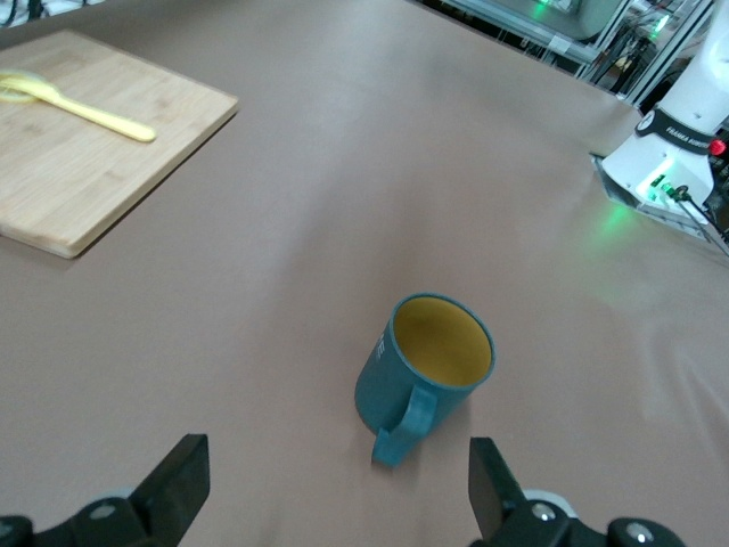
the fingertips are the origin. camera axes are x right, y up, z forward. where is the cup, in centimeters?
(6.3, 0.2, 18.7)
